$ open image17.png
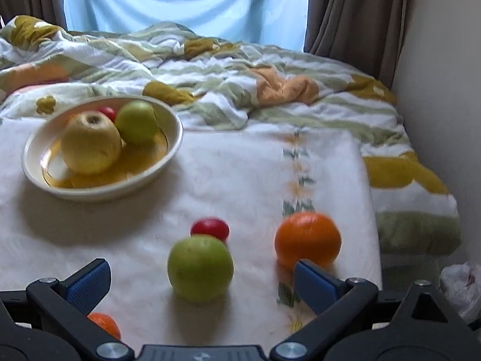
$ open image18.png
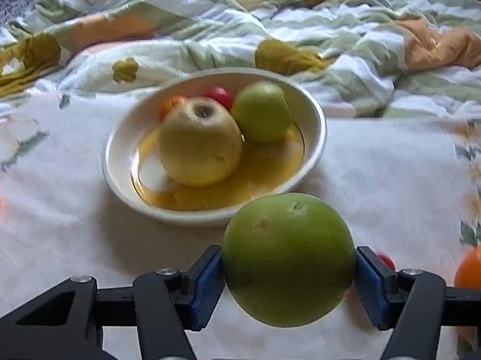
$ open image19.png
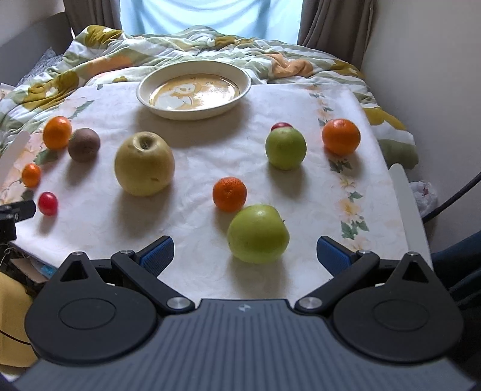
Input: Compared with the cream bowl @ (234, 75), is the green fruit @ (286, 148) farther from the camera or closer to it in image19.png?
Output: closer
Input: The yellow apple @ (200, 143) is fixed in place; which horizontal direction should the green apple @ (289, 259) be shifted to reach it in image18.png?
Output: left
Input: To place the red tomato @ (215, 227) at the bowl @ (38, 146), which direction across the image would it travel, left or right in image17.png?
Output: left
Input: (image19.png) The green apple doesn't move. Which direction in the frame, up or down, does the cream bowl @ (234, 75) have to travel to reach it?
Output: down
